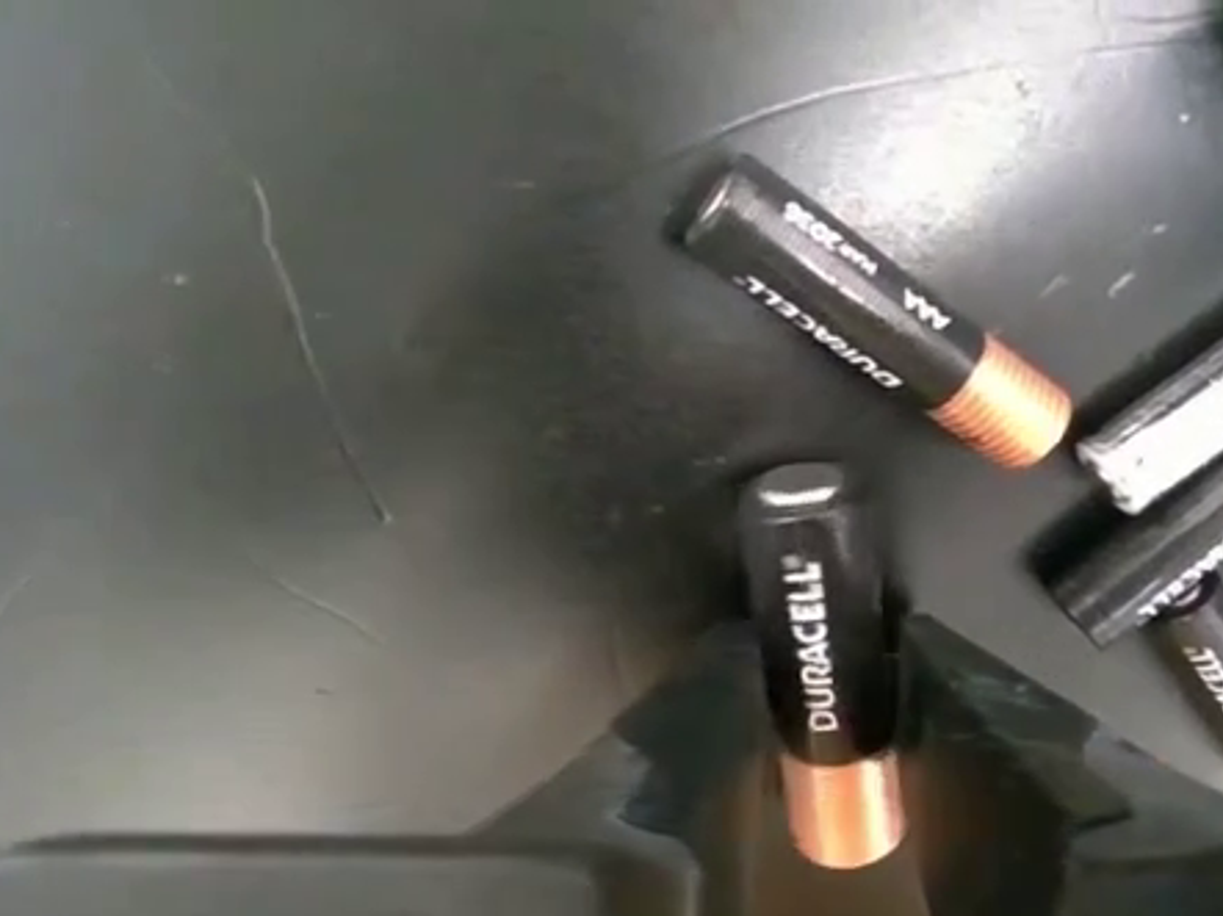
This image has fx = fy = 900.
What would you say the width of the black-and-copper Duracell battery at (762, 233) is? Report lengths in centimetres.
1.0 cm
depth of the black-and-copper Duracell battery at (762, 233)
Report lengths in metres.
0.084 m
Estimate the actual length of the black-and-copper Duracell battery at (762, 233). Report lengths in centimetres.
4.3 cm
